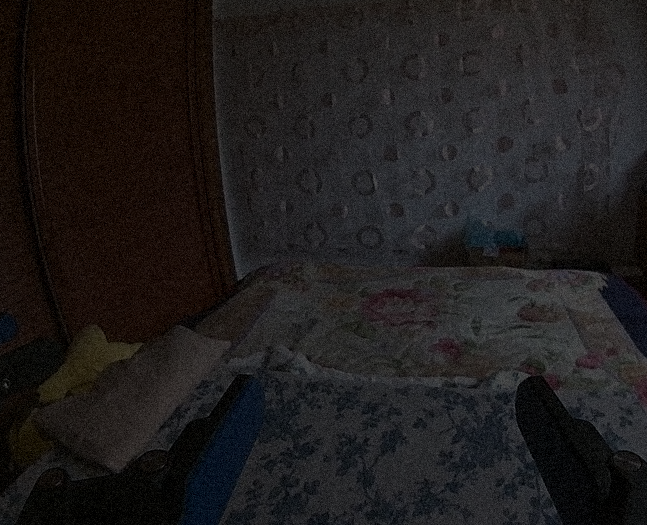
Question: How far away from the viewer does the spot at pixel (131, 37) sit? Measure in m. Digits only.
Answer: 0.91

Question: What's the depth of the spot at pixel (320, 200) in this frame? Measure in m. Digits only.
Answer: 2.28

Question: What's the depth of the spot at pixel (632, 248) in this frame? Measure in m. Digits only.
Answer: 1.81

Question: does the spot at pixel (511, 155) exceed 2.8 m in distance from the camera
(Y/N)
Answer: N

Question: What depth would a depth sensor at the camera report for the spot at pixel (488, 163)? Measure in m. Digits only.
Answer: 1.96

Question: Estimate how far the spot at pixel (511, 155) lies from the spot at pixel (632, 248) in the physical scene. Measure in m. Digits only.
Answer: 0.94

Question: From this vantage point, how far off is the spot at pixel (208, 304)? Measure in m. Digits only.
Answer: 1.36

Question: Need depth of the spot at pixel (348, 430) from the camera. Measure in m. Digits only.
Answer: 0.39

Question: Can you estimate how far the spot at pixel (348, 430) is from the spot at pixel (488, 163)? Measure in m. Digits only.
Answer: 1.92

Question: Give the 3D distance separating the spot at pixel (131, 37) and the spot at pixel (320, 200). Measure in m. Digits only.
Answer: 1.51

